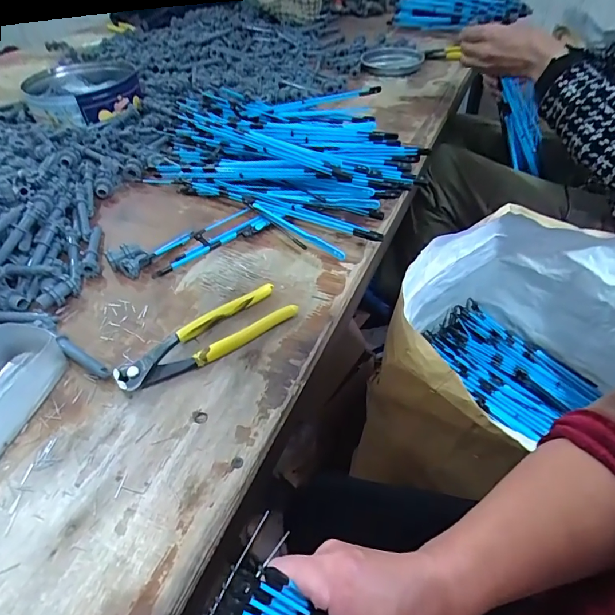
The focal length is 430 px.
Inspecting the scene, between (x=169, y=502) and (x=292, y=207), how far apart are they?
34.8 centimetres

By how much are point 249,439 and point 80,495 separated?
121mm

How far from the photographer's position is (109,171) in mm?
619

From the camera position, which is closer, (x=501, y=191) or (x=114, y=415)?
(x=114, y=415)

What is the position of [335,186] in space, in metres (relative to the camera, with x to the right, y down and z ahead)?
(0.033, -0.144, 0.509)

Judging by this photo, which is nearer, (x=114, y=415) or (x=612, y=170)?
(x=114, y=415)

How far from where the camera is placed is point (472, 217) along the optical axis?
32.54 inches

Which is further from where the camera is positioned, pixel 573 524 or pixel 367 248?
pixel 367 248

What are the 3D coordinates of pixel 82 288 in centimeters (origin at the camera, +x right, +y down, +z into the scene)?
(-24.2, -2.0, 45.9)

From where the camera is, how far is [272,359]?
372 mm

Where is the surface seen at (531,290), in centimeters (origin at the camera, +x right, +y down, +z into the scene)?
(36.6, -2.9, 69.9)

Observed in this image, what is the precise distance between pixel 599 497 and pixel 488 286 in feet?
1.68

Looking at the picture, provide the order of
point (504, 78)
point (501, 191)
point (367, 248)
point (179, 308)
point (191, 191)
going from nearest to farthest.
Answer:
point (179, 308), point (367, 248), point (191, 191), point (504, 78), point (501, 191)

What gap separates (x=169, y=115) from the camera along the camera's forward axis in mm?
745

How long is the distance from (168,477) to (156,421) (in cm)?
4.9

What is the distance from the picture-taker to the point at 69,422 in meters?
0.34

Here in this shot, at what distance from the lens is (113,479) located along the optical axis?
0.30 m

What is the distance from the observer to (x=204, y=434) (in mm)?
324

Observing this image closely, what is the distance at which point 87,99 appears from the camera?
75.0 centimetres

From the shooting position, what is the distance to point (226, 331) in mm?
413

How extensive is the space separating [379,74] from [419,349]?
82.4cm

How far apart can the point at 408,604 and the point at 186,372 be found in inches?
9.18

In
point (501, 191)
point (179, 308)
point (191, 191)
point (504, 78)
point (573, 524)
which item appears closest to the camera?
point (573, 524)
